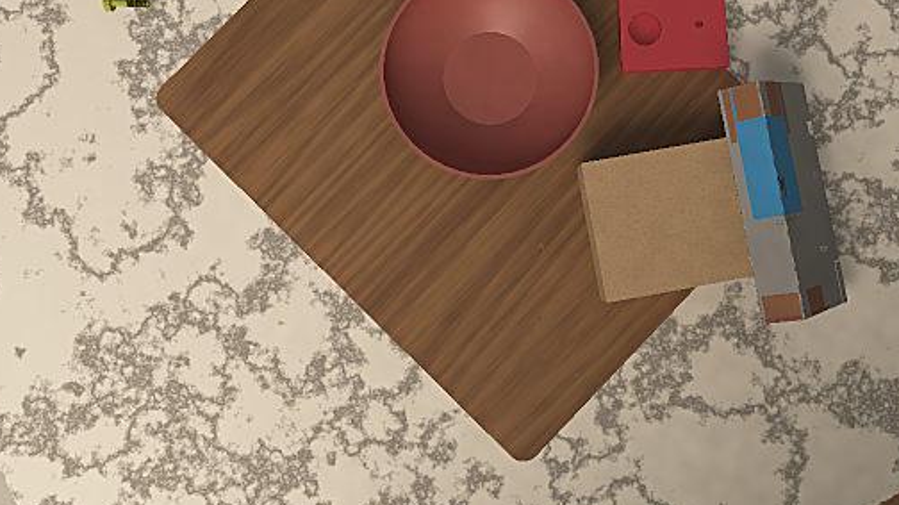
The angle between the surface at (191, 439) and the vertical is 90°.
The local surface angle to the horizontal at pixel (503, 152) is 39°.
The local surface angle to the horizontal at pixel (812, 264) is 53°.
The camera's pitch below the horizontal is 87°.
